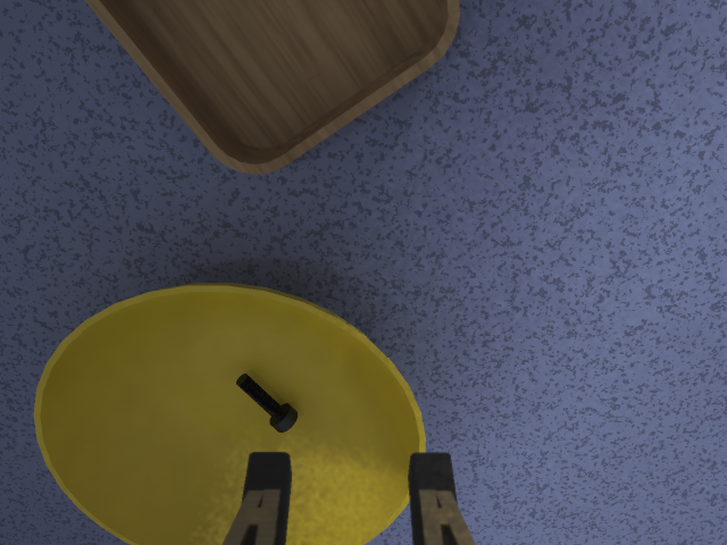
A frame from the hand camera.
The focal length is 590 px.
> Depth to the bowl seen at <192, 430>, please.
13.6 inches
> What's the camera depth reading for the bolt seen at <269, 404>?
12.8 inches
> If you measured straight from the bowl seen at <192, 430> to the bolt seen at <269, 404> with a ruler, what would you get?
2.2 inches
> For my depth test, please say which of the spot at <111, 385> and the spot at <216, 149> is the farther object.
the spot at <111, 385>
